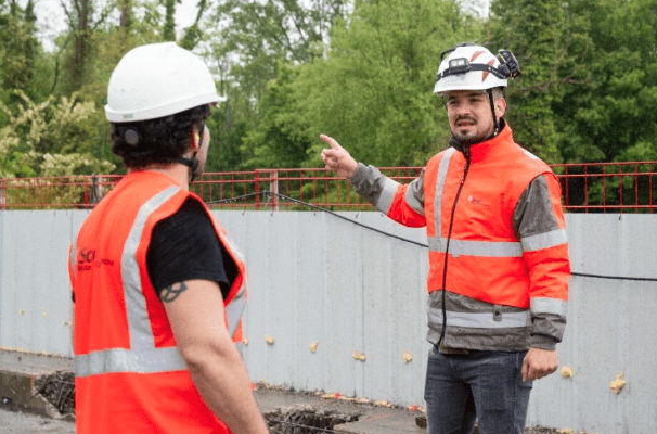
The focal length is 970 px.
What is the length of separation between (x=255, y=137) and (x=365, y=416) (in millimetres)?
51373

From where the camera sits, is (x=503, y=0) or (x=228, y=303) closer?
(x=228, y=303)

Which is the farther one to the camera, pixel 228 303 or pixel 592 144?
pixel 592 144

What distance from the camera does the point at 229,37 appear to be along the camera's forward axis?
56.4 m

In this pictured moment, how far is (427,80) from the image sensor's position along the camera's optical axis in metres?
44.3

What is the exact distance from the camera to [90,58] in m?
43.7

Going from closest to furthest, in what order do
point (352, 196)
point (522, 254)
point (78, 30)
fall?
1. point (522, 254)
2. point (352, 196)
3. point (78, 30)

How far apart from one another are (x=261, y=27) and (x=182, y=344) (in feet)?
184

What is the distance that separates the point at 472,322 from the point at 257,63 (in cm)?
5397

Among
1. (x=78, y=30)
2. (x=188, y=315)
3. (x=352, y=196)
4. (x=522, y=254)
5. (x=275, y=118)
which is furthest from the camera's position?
(x=275, y=118)

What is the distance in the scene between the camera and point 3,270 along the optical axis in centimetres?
1116

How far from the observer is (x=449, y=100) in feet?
13.7

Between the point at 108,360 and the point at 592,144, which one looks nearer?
the point at 108,360

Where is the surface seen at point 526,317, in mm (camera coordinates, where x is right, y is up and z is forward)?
(791, -401, 3881)

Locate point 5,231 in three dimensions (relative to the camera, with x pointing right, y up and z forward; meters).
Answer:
(-3.72, -0.17, 11.14)

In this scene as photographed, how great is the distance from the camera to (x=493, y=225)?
3919mm

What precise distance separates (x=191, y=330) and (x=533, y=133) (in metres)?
40.0

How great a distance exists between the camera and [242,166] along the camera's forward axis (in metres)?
61.5

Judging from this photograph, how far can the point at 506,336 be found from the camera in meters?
3.87

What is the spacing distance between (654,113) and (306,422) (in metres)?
41.2

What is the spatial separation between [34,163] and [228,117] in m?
37.5

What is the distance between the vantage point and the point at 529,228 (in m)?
3.81

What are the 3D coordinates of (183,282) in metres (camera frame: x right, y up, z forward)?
(-0.32, -0.14, 2.11)
